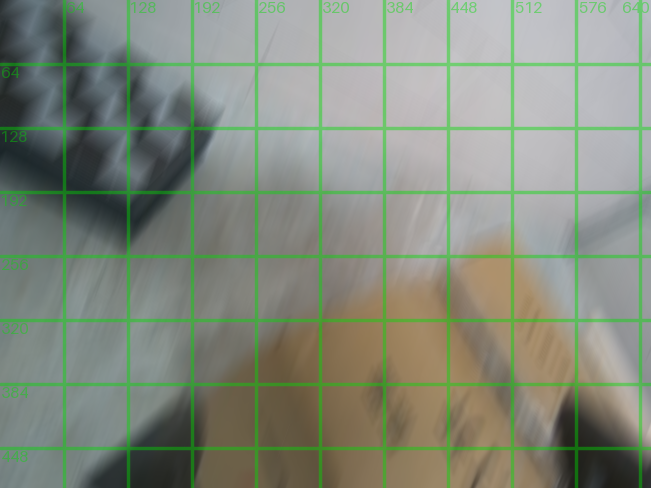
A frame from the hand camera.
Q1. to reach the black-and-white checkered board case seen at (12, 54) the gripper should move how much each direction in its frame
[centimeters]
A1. left 27.4, up 6.0 and forward 23.8

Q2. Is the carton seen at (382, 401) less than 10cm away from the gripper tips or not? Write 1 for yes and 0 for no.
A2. 1

